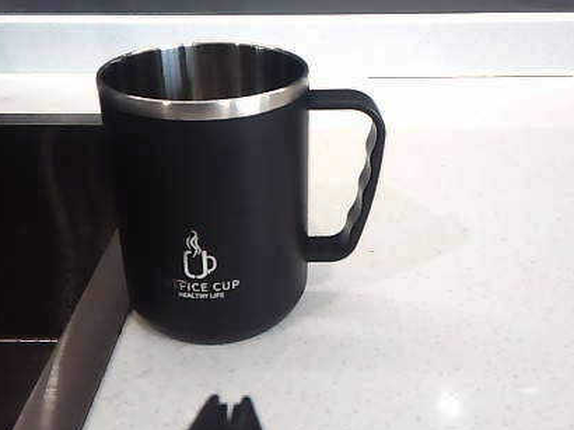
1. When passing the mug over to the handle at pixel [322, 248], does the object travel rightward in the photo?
yes
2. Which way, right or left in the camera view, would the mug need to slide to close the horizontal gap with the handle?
right
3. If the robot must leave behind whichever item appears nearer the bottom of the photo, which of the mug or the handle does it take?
the mug
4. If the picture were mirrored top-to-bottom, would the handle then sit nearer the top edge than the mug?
yes
